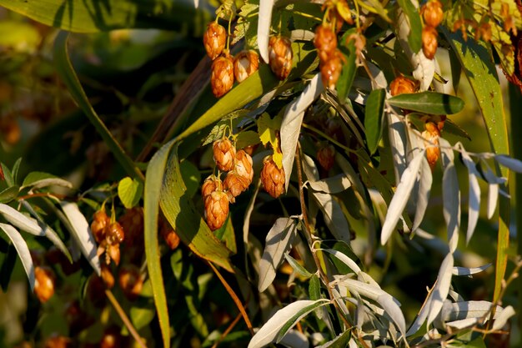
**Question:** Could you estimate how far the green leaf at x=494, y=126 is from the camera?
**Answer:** Somewhere near 780 mm.

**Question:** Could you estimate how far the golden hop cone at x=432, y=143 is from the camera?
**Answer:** Somewhere near 714 mm.

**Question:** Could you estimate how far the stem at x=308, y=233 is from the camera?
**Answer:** Somewhere near 792 mm.

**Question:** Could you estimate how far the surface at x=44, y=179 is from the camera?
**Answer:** Somewhere near 882 mm.

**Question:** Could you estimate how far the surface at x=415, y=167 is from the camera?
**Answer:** Somewhere near 697 mm.

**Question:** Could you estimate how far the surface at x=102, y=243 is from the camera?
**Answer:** Somewhere near 866 mm.

